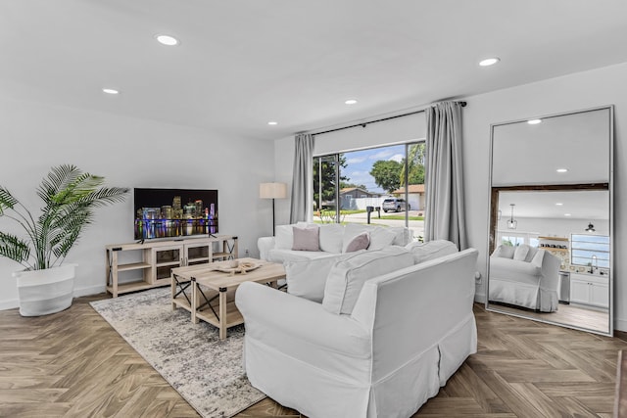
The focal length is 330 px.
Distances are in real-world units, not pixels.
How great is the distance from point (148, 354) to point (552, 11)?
3805mm

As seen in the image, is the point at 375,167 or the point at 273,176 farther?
the point at 273,176

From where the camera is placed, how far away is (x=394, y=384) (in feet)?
5.63

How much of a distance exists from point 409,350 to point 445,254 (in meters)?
0.85

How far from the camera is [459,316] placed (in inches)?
92.8

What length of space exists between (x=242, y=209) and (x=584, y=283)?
194 inches

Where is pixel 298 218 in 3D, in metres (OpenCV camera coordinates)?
(-0.28, 0.18, 5.96)

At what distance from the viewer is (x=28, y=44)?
8.16ft

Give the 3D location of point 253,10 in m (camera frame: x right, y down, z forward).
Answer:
(-0.38, -1.27, 2.08)

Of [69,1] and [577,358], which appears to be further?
[577,358]

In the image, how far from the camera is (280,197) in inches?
234

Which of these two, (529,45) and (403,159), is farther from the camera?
(403,159)

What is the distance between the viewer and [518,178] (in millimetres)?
3543

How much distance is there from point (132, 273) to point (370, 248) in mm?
3383

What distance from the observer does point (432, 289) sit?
6.56ft

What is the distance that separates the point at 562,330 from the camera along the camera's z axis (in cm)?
311

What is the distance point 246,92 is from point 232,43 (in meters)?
1.15

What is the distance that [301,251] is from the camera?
4.96 metres

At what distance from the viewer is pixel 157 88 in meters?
3.50

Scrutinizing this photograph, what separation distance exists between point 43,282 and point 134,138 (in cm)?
219

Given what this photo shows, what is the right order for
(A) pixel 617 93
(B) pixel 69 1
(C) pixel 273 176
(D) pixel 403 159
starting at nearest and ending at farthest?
(B) pixel 69 1
(A) pixel 617 93
(D) pixel 403 159
(C) pixel 273 176

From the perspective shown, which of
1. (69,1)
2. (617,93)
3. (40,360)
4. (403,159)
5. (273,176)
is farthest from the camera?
(273,176)

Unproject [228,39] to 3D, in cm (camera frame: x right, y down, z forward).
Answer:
(-64, -127, 245)
